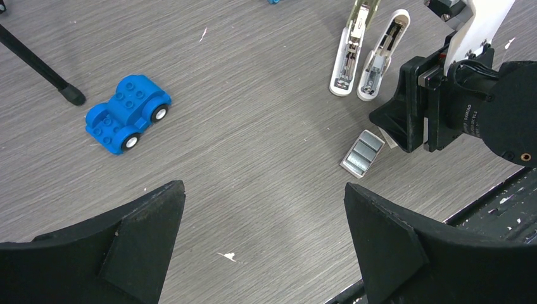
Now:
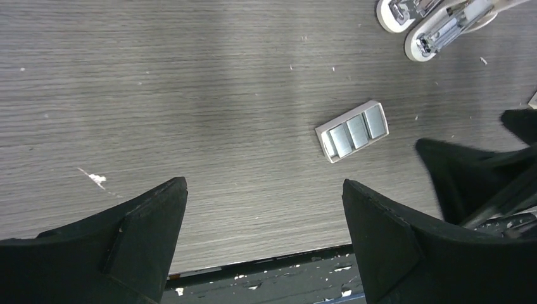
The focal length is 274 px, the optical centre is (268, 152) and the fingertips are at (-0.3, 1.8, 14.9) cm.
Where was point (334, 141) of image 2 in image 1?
[354, 163]
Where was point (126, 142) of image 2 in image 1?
[237, 223]
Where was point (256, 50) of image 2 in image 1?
[283, 141]
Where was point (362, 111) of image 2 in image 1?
[358, 138]
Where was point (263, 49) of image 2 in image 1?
[286, 138]
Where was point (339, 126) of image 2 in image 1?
[351, 153]
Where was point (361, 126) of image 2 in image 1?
[364, 147]
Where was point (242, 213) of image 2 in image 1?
[327, 242]
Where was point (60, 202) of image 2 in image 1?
[213, 282]
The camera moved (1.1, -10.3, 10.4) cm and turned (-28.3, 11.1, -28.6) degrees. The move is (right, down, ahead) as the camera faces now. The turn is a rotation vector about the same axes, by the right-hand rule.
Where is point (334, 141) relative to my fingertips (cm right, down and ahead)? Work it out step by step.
Same point in image 1: (354, 163)
Lens distortion: small
Corrected for the turn = (354, 163) rotated by (28.3, -11.1, 28.6) degrees = (322, 57)
Parallax in y = 57 - 141 = -84 px
Pixels from centre = 57 - 152 = -95 px
Depth = (focal length × move down - pixels from centre × move ahead) / parallax = (274 × (-10.3) - (-95) × 10.4) / (-84) = (-2822.2 - (-988)) / (-84) = -1834.2 / (-84) = 21.8 cm
Right of the camera = (x - centre x) × depth / focal length = (334 - 268) × 21.8 / 274 = 5.3 cm
Down from the camera = (y - centre y) × depth / focal length = (141 - 152) × 21.8 / 274 = -0.9 cm
From the fingertips = (right, down, depth) - fingertips = (5.3, -0.9, 21.8) - (-0.3, 1.8, 14.9) = (5.6, -2.7, 6.9) cm
Between the fingers? no
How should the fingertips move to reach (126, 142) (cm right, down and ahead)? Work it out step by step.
Same point in image 1: (237, 223)
Lens distortion: small
Corrected for the turn = (237, 223) rotated by (28.3, -11.1, 28.6) degrees = (184, 51)
Parallax in y = 51 - 142 = -91 px
Pixels from centre = 51 - 152 = -101 px
Depth = (focal length × move down - pixels from centre × move ahead) / parallax = (274 × (-10.3) - (-101) × 10.4) / (-91) = (-2822.2 - (-1050.4)) / (-91) = -1771.8 / (-91) = 19.5 cm
Right of the camera = (x - centre x) × depth / focal length = (126 - 268) × 19.5 / 274 = -10.1 cm
Down from the camera = (y - centre y) × depth / focal length = (142 - 152) × 19.5 / 274 = -0.7 cm
From the fingertips = (right, down, depth) - fingertips = (-10.1, -0.7, 19.5) - (-0.3, 1.8, 14.9) = (-9.8, -2.5, 4.6) cm
Between the fingers? no
